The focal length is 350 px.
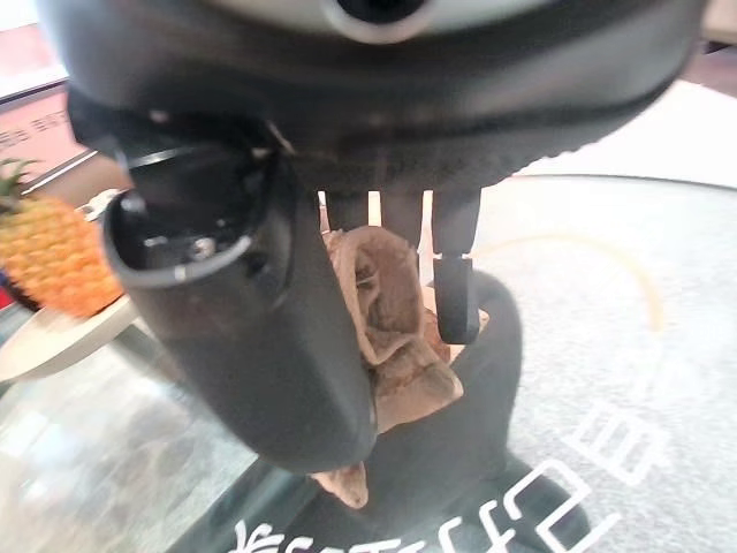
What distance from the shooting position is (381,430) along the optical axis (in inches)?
4.06

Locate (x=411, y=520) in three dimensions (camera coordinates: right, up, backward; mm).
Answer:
(18, -99, -146)

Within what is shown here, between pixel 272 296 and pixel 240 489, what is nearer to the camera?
pixel 272 296

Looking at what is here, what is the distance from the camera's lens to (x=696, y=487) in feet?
0.355

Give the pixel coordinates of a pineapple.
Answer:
[51,254]

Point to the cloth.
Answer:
(385, 327)

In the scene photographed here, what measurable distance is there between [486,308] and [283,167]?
16.9 cm

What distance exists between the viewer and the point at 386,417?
10.0 centimetres

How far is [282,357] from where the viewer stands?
0.066 meters

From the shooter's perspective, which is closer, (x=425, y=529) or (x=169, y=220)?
(x=169, y=220)

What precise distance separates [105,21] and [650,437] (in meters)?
0.179

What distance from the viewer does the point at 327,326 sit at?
0.072 metres

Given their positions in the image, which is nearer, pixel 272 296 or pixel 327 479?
pixel 272 296

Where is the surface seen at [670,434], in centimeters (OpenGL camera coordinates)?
(10.8, -5.3, -12.2)

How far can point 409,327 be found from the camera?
101 mm

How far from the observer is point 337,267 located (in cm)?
8.5

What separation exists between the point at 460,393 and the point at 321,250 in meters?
0.062

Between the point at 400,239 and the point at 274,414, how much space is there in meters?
0.055

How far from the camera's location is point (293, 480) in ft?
0.528
